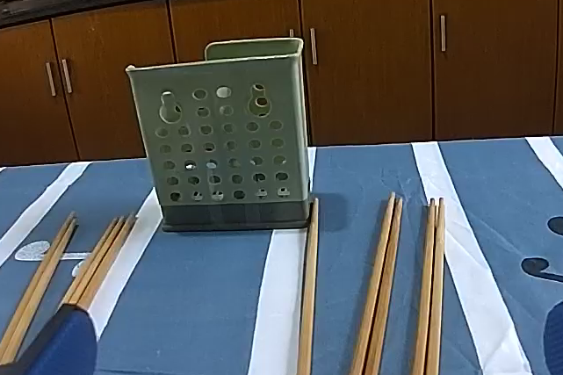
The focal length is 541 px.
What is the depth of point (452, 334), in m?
0.305
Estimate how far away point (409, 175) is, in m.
0.512
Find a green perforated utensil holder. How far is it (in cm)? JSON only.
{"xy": [229, 149], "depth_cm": 41.3}
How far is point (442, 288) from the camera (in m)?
0.343
